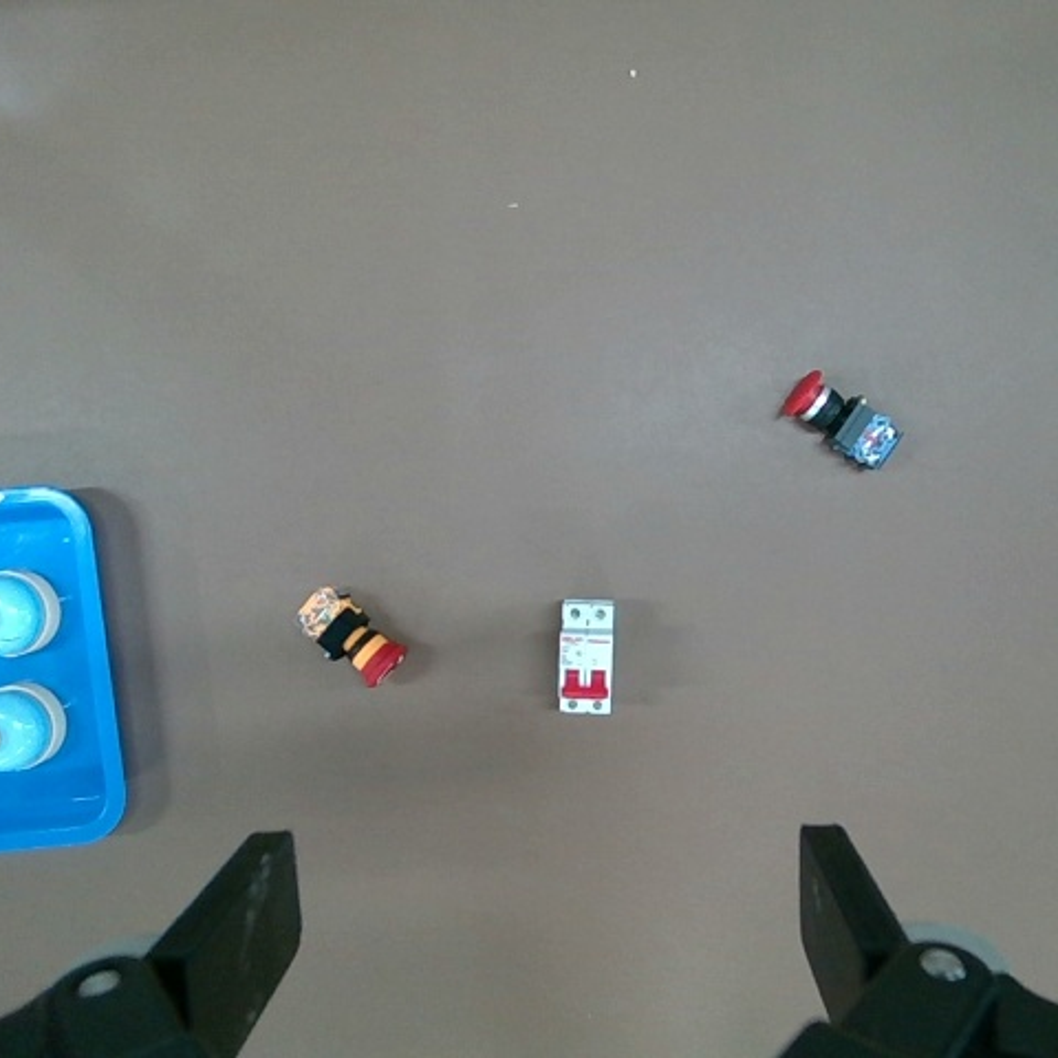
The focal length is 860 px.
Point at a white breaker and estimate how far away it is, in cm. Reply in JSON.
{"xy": [589, 655], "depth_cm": 57.1}
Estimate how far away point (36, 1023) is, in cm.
9.9
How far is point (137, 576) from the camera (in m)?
0.637
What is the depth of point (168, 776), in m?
0.646
